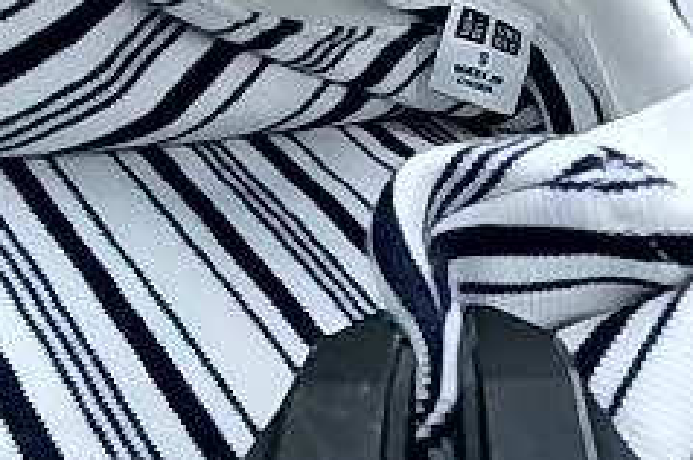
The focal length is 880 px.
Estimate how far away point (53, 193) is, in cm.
13.5
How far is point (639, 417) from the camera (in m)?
0.10
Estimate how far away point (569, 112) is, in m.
0.14
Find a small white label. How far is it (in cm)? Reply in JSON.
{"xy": [487, 48], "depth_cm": 13.7}
